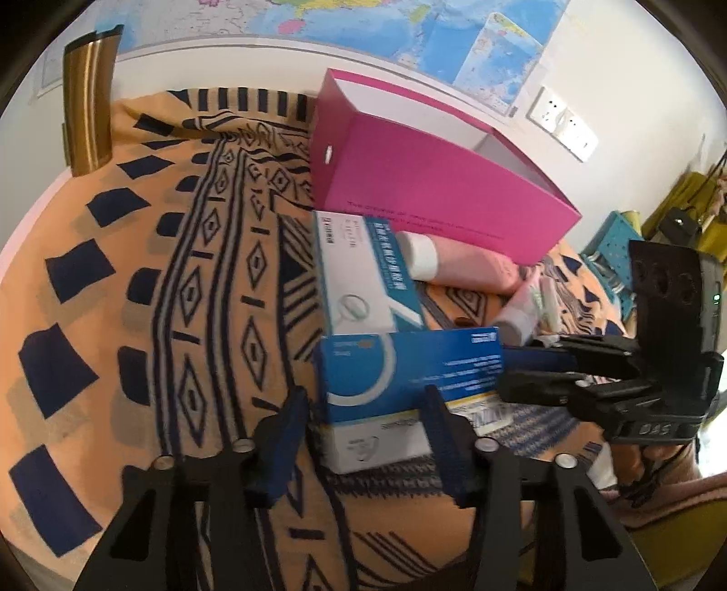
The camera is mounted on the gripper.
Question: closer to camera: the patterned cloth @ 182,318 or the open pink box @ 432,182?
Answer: Of the patterned cloth @ 182,318 and the open pink box @ 432,182, the camera is closer to the patterned cloth.

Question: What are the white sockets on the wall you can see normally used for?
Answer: They are used to plug in electrical devices for power.

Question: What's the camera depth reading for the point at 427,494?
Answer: The image puts the point at 427,494 at a depth of 12.7 cm.

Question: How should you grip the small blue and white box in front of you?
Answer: Gently, by its opposite sides.

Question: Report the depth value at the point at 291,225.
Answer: From the viewpoint of this photo, the point at 291,225 is 21.4 cm away.

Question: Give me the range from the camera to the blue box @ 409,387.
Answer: From where the picture was taken, the blue box @ 409,387 is about 12.4 cm away.

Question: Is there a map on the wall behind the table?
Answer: Yes, a colorful map is on the wall behind the table.

